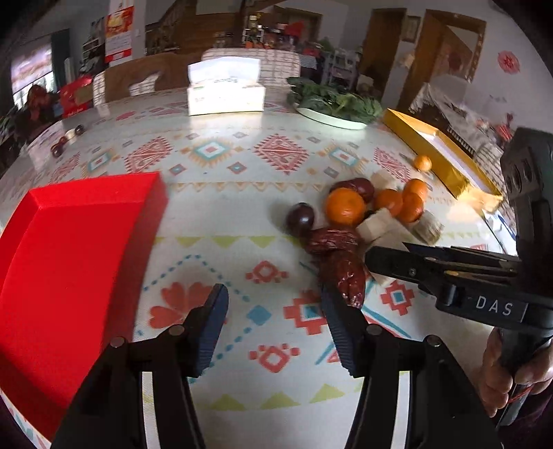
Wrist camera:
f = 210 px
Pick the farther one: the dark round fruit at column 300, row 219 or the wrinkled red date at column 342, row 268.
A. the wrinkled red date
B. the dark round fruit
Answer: B
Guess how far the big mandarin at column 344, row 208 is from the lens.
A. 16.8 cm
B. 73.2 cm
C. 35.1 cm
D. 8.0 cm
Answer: A
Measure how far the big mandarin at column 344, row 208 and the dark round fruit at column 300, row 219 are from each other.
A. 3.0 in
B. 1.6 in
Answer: B
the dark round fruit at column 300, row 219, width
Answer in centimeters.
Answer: 2.1 cm.
